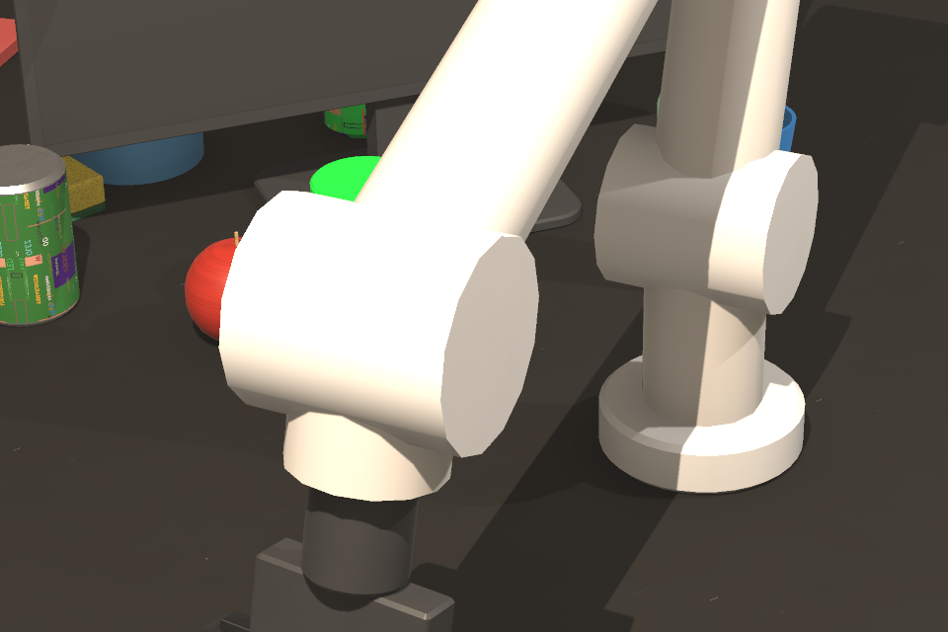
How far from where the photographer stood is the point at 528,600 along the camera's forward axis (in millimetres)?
1476

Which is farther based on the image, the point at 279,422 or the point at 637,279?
the point at 279,422

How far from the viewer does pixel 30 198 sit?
1.718 meters

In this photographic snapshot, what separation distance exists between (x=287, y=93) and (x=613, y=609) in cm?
54.4

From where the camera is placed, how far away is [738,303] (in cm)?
151.8

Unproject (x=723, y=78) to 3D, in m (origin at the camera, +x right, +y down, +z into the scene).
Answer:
(0.147, -0.140, 1.482)

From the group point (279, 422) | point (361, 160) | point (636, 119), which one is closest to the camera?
point (279, 422)

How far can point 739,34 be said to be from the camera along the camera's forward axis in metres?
1.475

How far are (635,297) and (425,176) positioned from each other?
0.680 m

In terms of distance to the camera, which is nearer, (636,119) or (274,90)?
(274,90)

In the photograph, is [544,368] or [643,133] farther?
[544,368]

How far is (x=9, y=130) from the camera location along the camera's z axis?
2046mm

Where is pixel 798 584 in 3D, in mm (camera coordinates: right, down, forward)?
(191, 158, 1486)

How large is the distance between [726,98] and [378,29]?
425mm

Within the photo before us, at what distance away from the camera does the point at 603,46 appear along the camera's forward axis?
1.206 m

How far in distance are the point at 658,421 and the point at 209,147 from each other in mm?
579

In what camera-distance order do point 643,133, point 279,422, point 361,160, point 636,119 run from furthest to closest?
point 636,119
point 361,160
point 279,422
point 643,133

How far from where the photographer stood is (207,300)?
170.2 centimetres

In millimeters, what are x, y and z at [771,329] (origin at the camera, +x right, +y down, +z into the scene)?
(206, 9, 1746)

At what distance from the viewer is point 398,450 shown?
110.2 centimetres

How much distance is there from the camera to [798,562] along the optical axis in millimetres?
1505

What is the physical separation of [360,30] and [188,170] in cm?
22.2

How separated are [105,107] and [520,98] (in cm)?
69.3
